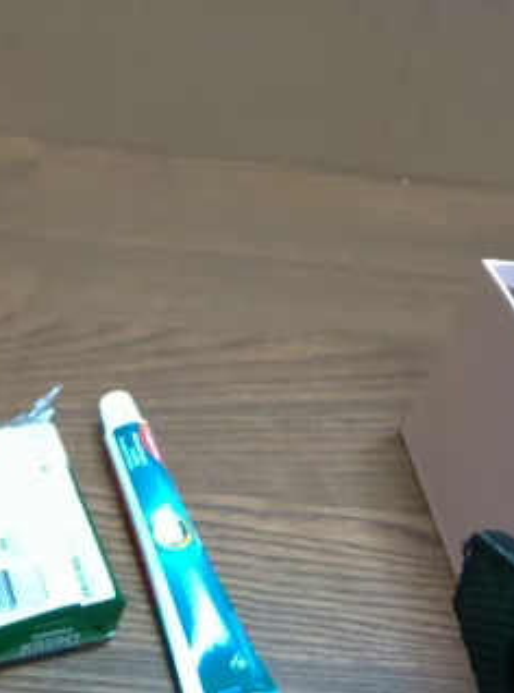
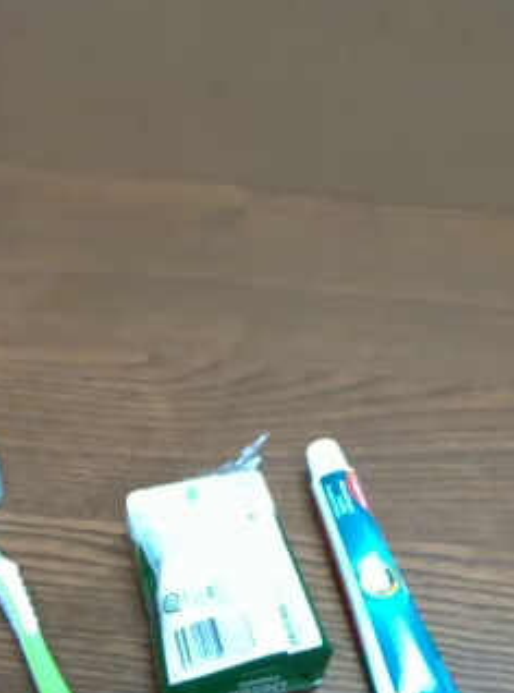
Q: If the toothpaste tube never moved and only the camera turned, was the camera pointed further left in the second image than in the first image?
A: yes
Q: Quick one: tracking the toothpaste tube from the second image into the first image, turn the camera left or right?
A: left
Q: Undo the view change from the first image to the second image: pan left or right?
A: right
